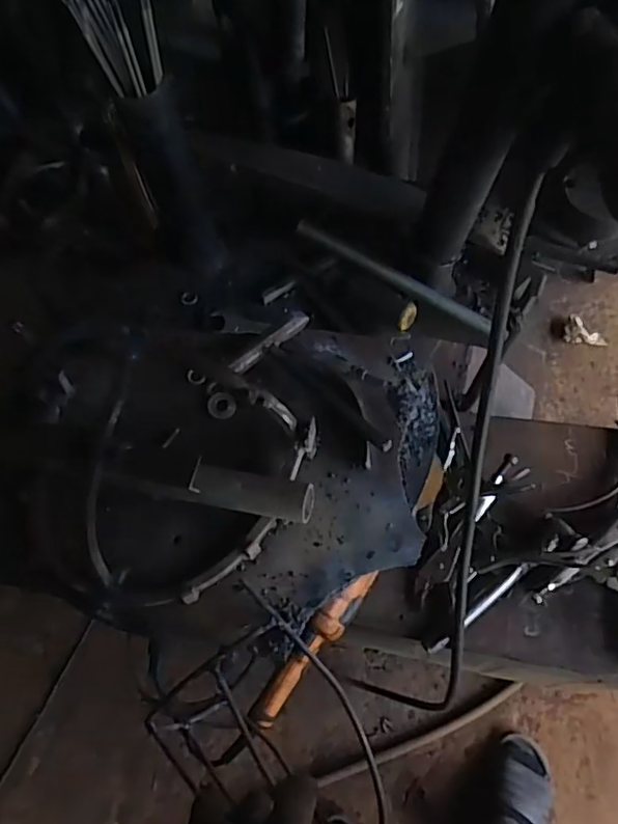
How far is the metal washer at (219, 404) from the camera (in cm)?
59.0
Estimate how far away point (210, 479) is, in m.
0.433
